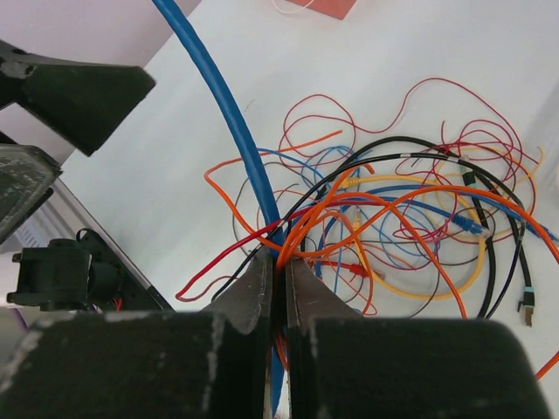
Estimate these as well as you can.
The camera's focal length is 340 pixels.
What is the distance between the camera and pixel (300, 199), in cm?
48.4 cm.

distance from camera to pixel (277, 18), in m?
0.589 m.

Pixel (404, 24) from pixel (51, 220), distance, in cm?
68.3 cm.

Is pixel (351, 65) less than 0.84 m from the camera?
Yes.

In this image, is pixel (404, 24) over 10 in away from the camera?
Yes.

